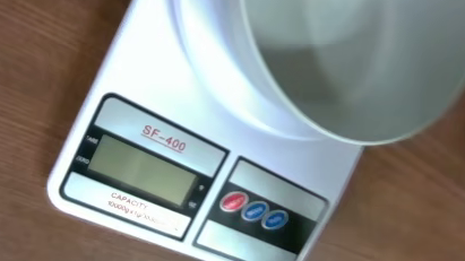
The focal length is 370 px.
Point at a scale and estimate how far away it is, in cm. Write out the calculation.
Position in the image: (192, 168)
Edges: (100, 70), (346, 185)
Span in the image = √((346 − 100)² + (185 − 70)²) = 272 px
Real span ≈ 15.5 cm
Distance = focal length × real span / span in the image = 370 × 15.5 / 272 = 21.1 cm
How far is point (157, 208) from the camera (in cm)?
19.3
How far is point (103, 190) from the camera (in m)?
0.181
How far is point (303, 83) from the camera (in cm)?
18.3
